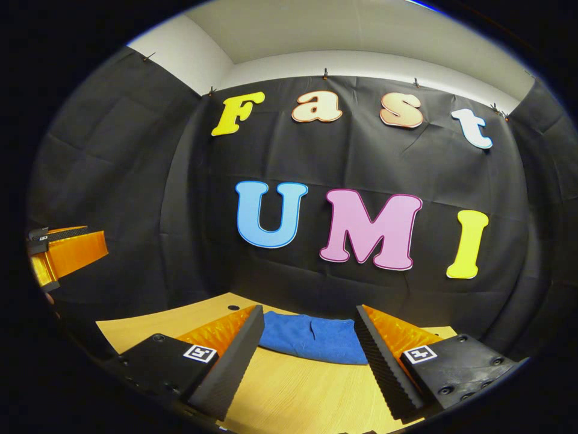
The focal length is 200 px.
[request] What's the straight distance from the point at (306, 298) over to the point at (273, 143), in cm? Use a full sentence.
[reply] A straight line from the point at (306, 298) to the point at (273, 143) would be 81 centimeters long.
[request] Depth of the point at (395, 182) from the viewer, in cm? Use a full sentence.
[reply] The distance between the lens and the point at (395, 182) is 65 centimeters.
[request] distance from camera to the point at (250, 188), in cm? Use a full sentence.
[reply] Looking through the camera, the point at (250, 188) is about 86 centimeters away.
